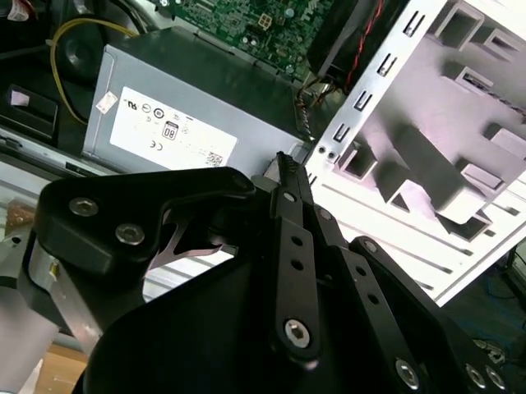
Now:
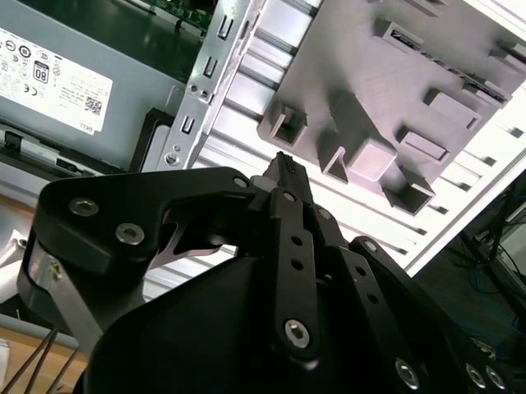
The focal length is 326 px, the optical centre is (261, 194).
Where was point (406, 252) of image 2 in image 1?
[451, 271]
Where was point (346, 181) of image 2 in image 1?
[408, 210]
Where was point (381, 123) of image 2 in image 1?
hidden
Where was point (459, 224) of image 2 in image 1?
[505, 246]
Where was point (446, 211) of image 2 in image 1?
[493, 234]
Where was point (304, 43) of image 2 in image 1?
hidden
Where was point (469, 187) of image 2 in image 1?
[518, 212]
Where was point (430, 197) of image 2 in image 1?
[486, 225]
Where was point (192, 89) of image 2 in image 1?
[320, 150]
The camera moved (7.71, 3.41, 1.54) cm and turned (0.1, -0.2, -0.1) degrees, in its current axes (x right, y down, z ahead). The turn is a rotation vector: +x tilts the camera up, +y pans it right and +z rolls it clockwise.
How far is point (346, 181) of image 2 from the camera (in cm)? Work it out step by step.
Match in image 1: (408, 210)
Lens distortion: small
Without the rotation = (408, 210) rotated by (-0.1, 0.2, 0.1) degrees = (409, 211)
Disparity in x = 409 − 346 = 63 px
Pixels from centre = 409 − 261 = 148 px
Depth = (focal length × move right − pixels from centre × move ahead) / disparity = (326 × 7.71 − 148 × 1.54) / 63 = (2513.46 − 227.92) / 63 = 2285.54 / 63 = 36.3 cm
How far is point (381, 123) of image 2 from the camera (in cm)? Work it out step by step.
Match in image 1: hidden, so can't triangulate
Depth by eye ≈ 35.7 cm
